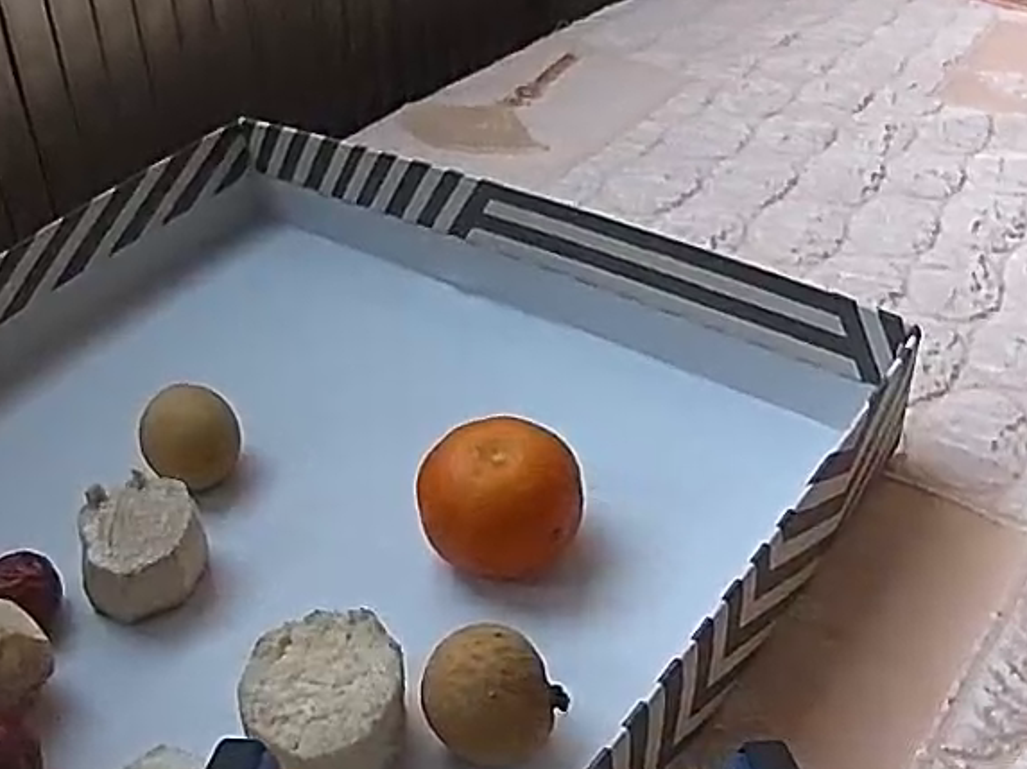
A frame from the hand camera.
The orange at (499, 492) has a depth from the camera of 21.8 centimetres.
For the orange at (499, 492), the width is 3.3 centimetres.
